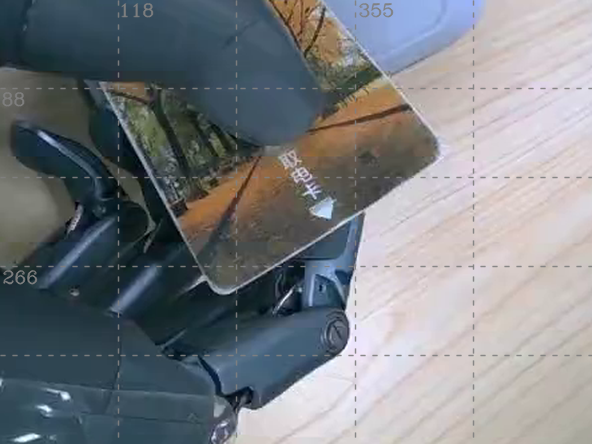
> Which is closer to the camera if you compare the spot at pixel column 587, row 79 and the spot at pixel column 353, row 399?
the spot at pixel column 353, row 399
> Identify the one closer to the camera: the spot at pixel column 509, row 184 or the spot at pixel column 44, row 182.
the spot at pixel column 44, row 182
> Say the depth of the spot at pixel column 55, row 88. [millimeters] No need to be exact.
167 mm
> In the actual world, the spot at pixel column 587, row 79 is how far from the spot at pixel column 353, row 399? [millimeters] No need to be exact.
154 mm
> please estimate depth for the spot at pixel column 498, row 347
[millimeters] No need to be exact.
212 mm
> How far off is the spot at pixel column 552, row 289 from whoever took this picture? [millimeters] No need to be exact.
221 mm
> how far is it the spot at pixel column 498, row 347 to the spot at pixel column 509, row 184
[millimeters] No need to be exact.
60 mm
